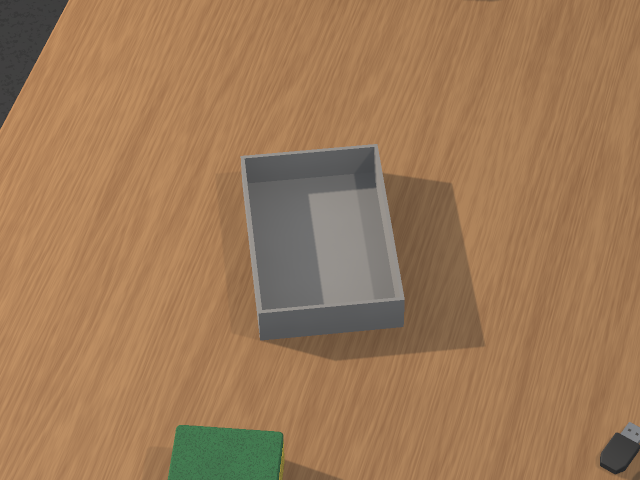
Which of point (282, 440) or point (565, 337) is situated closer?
point (282, 440)

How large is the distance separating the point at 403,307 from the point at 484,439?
102 mm

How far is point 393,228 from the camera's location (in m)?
1.32

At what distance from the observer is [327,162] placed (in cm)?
133.7

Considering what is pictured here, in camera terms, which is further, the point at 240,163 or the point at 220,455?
the point at 240,163

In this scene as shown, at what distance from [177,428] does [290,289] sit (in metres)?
0.15

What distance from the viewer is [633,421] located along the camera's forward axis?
1.22 meters

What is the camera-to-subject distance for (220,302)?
1.28 metres

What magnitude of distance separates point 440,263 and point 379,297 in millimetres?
52

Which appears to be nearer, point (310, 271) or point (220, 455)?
point (220, 455)

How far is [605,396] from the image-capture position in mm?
1232

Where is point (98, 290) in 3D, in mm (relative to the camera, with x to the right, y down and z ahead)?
(-147, 33, 1290)

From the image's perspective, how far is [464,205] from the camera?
52.51 inches

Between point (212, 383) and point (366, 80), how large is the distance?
28.6cm

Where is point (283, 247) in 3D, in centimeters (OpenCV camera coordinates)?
(-2.5, 0.5, 130.8)

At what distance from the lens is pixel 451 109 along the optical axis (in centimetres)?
139.1

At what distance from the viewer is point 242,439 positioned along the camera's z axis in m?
1.18

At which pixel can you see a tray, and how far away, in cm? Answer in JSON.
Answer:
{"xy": [321, 242], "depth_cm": 131.0}
